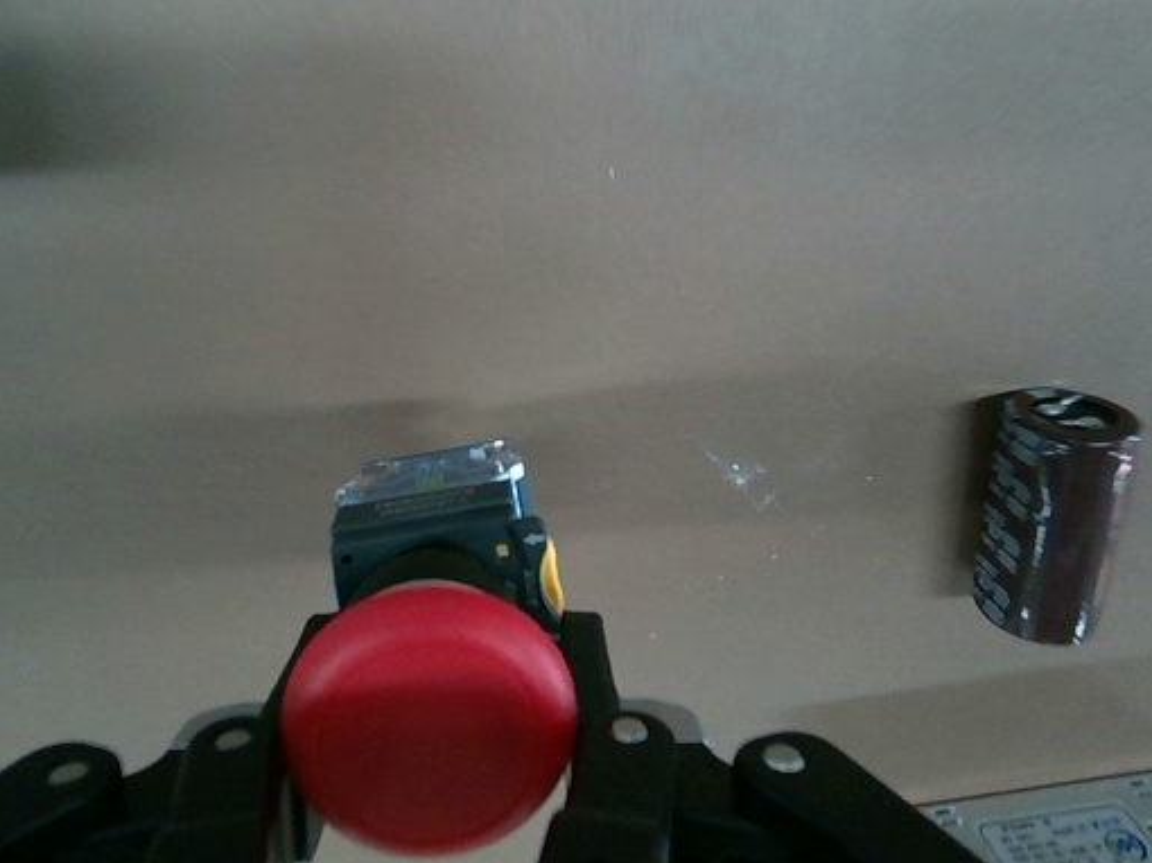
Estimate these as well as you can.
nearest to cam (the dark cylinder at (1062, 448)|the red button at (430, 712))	the red button
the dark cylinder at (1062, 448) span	64 millimeters
